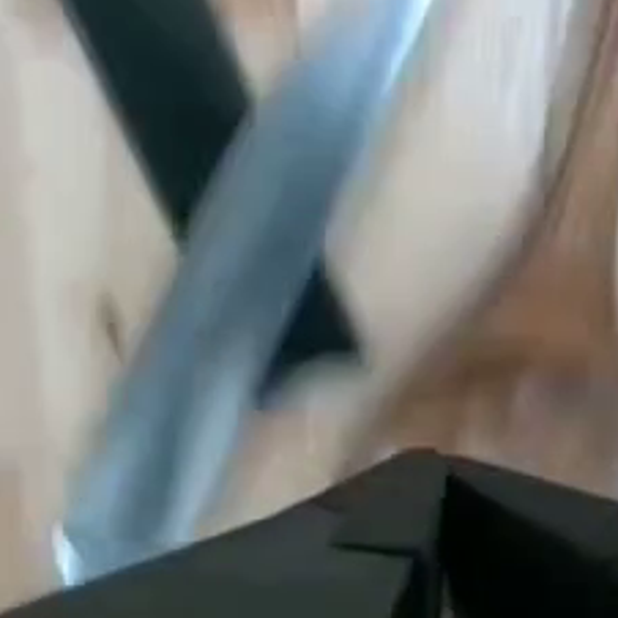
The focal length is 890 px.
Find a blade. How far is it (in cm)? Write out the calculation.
Pixel: (146, 482)
Opposite edges: (192, 238), (300, 289)
Size in pixels = sqrt((300 - 192)**2 + (289 - 238)**2) = 119 px
True size ~ 2.1 cm
Depth = focal length * true size / size in pixels = 890 * 2.1 / 119 = 15.7 cm
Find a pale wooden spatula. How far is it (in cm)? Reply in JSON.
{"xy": [518, 400], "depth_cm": 16.1}
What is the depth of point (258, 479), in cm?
16.4
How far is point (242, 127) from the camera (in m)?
0.150
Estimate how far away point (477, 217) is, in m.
0.154
